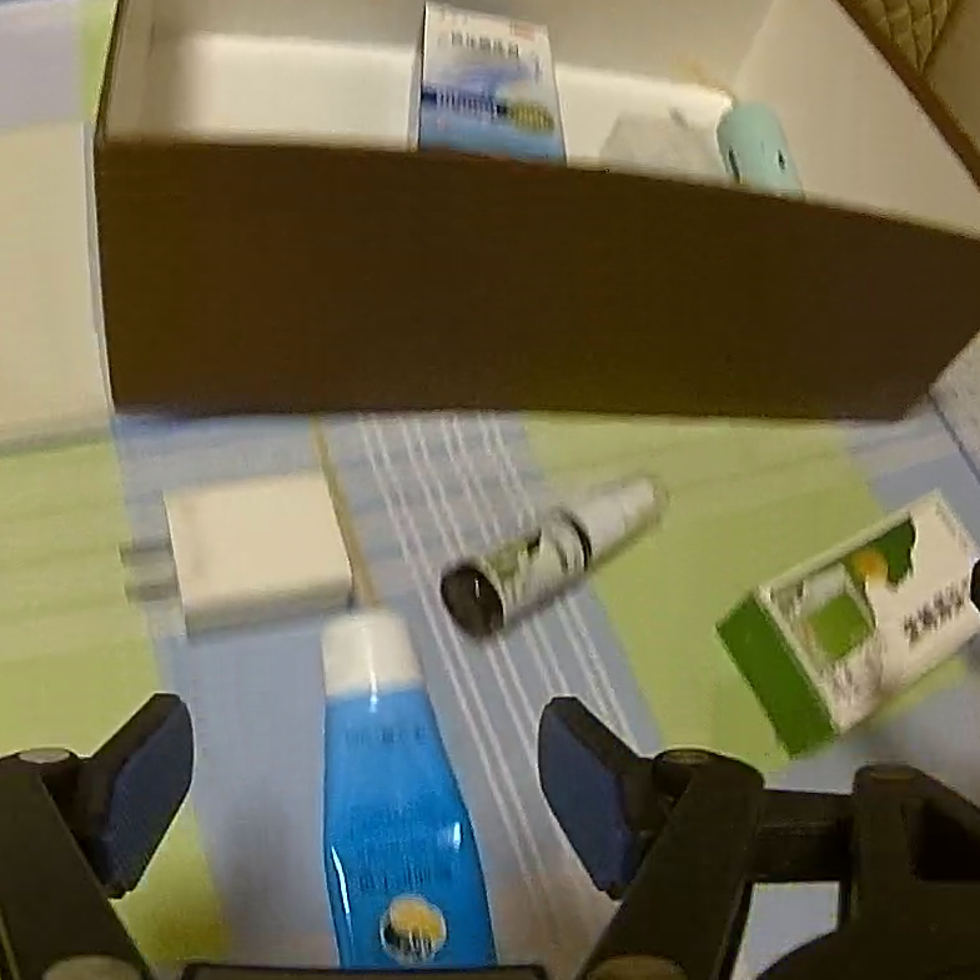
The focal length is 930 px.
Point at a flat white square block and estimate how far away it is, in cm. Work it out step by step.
Pixel: (259, 557)
Edges: (174, 563), (343, 538)
Size in pixels = √((343 − 174)² + (563 − 538)²) = 171 px
True size ≈ 5.0 cm
Distance = focal length × true size ÷ size in pixels = 930 × 5.0 ÷ 171 = 27.2 cm
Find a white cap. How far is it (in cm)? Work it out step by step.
Pixel: (370, 656)
Edges: (322, 657), (412, 646)
Size in pixels = √((412 − 322)² + (657 − 646)²) = 91 px
True size ≈ 2.6 cm
Distance = focal length × true size ÷ size in pixels = 930 × 2.6 ÷ 91 = 26.6 cm
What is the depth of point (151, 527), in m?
0.296
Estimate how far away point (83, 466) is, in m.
0.303
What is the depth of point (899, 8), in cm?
71.6
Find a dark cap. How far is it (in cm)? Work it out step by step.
Pixel: (471, 598)
Edges: (456, 567), (490, 635)
Size in pixels = √((490 − 456)² + (635 − 567)²) = 76 px
True size ≈ 2.4 cm
Distance = focal length × true size ÷ size in pixels = 930 × 2.4 ÷ 76 = 29.4 cm
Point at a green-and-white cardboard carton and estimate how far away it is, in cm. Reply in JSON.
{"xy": [853, 631], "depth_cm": 27.9}
